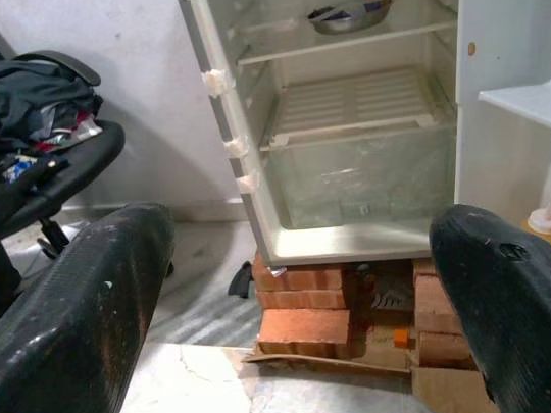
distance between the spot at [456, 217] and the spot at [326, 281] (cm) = 85.1
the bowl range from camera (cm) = 72.6
